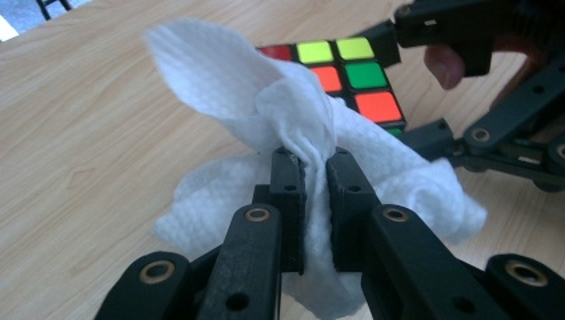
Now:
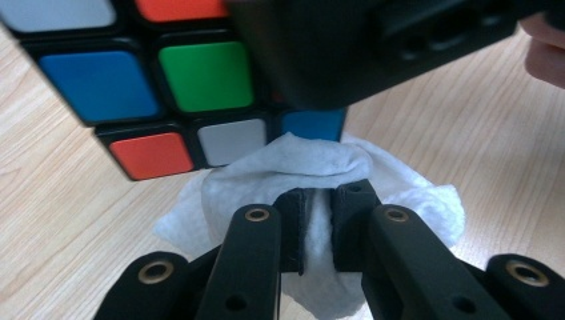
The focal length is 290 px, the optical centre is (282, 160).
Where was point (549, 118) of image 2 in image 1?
hidden
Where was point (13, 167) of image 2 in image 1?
[89, 166]
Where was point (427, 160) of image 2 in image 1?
hidden
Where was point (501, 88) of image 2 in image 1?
hidden
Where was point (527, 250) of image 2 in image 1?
hidden
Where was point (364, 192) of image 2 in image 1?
on the gripper
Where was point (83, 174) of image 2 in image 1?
[145, 176]
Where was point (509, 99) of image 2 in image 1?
hidden
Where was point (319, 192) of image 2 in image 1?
moved
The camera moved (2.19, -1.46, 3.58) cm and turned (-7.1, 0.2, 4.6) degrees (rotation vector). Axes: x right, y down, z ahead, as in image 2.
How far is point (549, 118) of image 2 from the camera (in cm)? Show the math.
Same point in image 1: hidden, so can't triangulate
Depth: about 19.1 cm
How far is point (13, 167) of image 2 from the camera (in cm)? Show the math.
Same point in image 1: (89, 166)
Lens distortion: small
Corrected for the turn = (89, 166) rotated by (7.1, -0.2, -4.6) degrees = (87, 146)
Disparity in x = 87 - 13 = 74 px
Pixels from centre = 87 - 282 = -195 px
Depth = (focal length * move right - pixels from centre * move ahead) / disparity = (290 * 2.19 - (-195) * 3.58) / 74 = (635.1 - (-698.1)) / 74 = 1333.2 / 74 = 18.0 cm
